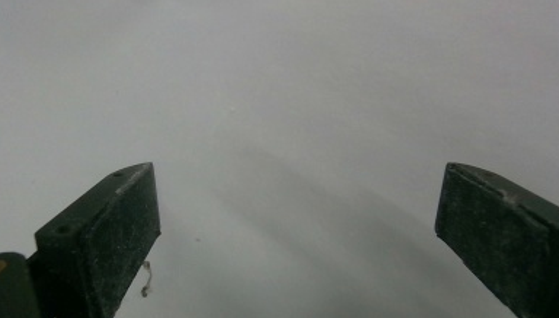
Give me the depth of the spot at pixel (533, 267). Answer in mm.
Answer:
Looks like 64 mm.
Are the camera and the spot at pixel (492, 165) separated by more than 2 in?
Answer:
Yes.
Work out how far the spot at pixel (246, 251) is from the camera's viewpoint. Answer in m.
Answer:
0.126 m.
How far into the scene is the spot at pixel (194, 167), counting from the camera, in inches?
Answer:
Close to 5.5 in.
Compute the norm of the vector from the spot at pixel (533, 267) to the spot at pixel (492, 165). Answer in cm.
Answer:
Somewhere around 7.1 cm.
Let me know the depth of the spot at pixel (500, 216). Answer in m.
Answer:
I'd estimate 0.071 m.
